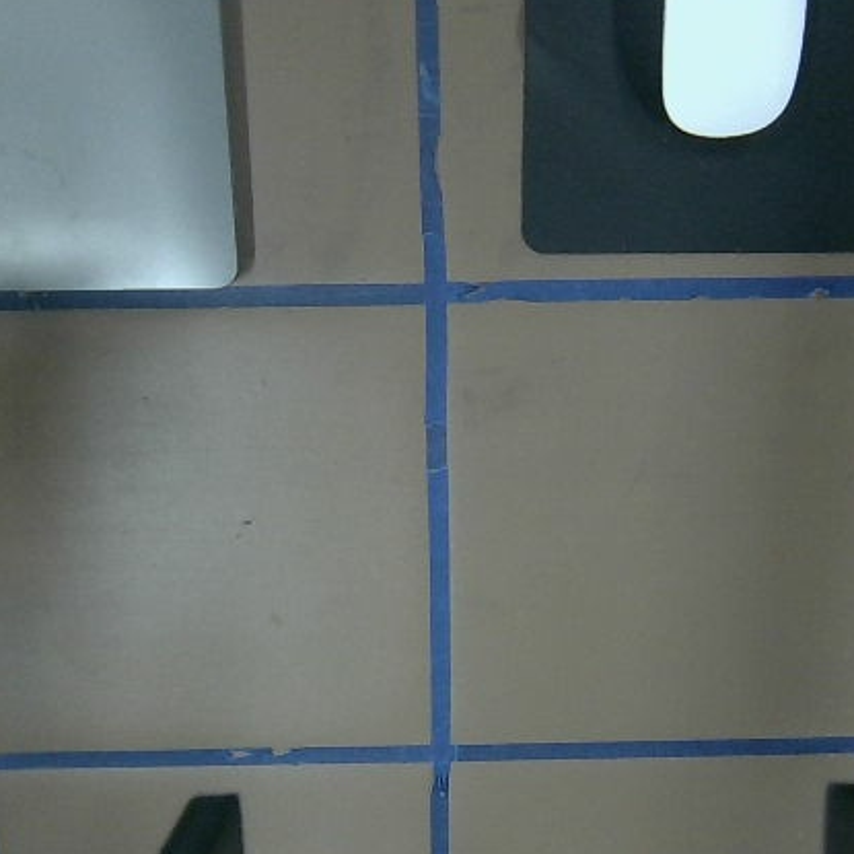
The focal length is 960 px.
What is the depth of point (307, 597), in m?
0.48
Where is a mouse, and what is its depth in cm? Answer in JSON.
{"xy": [729, 27], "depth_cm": 39.4}
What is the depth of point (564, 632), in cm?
48.8
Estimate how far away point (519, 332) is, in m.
0.45
